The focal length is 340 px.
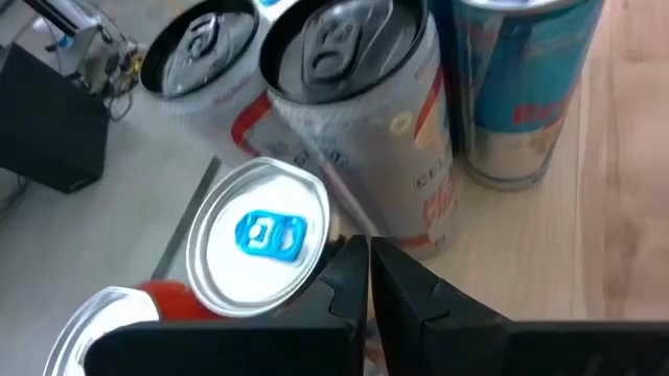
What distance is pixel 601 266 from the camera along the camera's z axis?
0.720ft

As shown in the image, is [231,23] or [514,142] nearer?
[231,23]

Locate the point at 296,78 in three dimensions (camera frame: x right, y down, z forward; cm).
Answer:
(-1.3, -3.5, 10.4)

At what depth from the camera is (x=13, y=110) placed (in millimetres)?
1597

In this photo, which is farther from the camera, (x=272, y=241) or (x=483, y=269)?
(x=483, y=269)

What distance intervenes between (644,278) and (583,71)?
175 mm

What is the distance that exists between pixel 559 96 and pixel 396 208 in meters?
0.09

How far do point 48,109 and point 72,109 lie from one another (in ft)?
0.52

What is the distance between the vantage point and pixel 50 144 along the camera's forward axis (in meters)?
1.71

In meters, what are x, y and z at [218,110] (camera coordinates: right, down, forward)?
(-0.043, -0.029, 0.122)

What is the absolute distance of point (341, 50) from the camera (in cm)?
10.1

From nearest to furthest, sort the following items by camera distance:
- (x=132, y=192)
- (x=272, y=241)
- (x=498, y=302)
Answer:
(x=272, y=241) < (x=498, y=302) < (x=132, y=192)

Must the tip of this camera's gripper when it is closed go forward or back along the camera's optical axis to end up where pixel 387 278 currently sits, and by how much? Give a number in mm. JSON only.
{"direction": "back", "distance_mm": 30}

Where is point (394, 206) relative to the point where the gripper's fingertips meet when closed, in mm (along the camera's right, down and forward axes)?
(15, -12, 40)

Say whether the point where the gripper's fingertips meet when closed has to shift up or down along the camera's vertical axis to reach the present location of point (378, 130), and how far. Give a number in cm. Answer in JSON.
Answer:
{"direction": "up", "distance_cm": 3.7}

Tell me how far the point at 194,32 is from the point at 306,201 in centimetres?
8.5

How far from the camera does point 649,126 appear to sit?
24.7cm

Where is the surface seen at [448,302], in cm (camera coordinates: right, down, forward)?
(2.1, 2.1, 6.3)

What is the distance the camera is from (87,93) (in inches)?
82.87

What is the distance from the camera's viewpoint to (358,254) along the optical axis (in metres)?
0.09

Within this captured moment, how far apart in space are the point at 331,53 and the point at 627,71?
0.30 metres

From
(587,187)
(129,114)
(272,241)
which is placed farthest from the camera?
(129,114)

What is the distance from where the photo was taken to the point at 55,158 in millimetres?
1722

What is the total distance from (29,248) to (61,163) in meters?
0.51

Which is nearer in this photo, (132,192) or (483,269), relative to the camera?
(483,269)

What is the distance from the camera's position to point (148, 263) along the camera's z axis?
1482 mm

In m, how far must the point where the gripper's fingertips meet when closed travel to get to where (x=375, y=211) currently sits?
0.05
